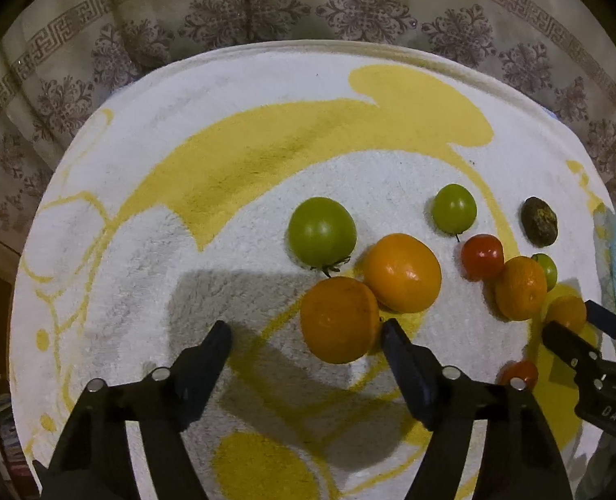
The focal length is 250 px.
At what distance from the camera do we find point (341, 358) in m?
0.098

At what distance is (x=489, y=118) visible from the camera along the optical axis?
19.2cm

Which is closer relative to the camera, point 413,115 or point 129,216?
point 129,216

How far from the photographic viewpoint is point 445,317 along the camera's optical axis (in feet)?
0.406

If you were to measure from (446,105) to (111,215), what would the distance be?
30.7cm

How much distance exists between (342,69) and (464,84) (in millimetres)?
161

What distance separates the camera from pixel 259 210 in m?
0.141

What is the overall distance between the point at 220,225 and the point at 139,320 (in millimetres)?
74

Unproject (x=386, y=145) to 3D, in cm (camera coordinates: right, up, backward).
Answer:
(5.6, 7.5, -16.3)

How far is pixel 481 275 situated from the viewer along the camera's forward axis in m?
0.120

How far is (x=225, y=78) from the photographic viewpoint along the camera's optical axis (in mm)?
194

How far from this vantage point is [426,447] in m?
0.096

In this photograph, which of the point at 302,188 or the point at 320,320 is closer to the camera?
the point at 320,320

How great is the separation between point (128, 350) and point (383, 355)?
0.144 m

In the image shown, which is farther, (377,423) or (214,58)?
(214,58)

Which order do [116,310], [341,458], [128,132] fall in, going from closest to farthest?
[341,458]
[116,310]
[128,132]

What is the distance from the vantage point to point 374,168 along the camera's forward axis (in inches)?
6.12

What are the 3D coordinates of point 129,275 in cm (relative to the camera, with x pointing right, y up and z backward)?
(-10.8, -1.5, -12.4)

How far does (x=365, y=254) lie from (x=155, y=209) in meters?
0.132

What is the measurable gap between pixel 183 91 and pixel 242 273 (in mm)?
200

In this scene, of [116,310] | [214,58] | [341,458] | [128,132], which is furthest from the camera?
[214,58]

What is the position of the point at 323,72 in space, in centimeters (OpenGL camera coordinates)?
(1.6, 17.7, -20.3)

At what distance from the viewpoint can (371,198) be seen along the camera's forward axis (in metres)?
0.148
